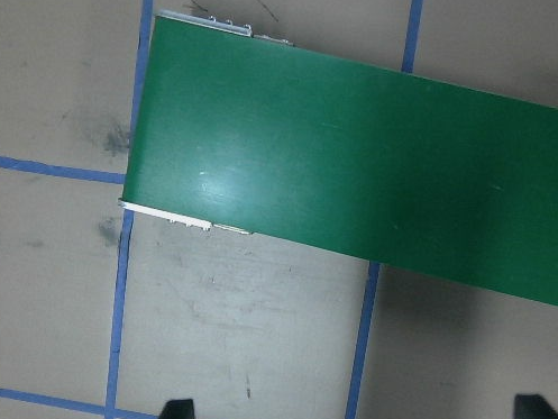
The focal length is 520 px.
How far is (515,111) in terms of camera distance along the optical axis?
39.4 cm

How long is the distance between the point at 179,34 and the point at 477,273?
0.30 metres

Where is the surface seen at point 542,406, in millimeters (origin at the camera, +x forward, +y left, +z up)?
(131, -69, -52)

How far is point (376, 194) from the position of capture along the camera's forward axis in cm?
41.3

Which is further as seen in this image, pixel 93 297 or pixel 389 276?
pixel 93 297

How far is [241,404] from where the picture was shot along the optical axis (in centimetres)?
52.1

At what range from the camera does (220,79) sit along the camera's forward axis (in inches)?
16.53

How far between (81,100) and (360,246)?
30.1 centimetres

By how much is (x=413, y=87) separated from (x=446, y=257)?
13.8 cm

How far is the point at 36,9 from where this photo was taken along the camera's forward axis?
0.50 m

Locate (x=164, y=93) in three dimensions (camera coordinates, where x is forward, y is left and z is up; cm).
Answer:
(42.6, 9.2, 9.3)

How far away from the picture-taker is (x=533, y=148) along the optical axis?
39.5cm

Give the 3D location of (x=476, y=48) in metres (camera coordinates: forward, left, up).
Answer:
(0.457, -0.177, 0.144)

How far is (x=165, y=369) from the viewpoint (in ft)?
1.73

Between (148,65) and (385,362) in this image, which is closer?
(148,65)

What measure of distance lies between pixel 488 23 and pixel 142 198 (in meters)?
0.34

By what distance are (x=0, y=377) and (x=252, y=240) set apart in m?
0.30

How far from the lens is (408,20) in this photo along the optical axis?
1.516 feet

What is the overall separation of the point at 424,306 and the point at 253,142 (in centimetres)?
22.7

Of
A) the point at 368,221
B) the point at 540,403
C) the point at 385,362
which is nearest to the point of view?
the point at 540,403

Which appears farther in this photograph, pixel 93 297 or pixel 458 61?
pixel 93 297

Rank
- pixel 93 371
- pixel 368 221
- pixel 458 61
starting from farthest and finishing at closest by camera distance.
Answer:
pixel 93 371
pixel 458 61
pixel 368 221

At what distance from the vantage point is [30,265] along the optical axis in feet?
1.75
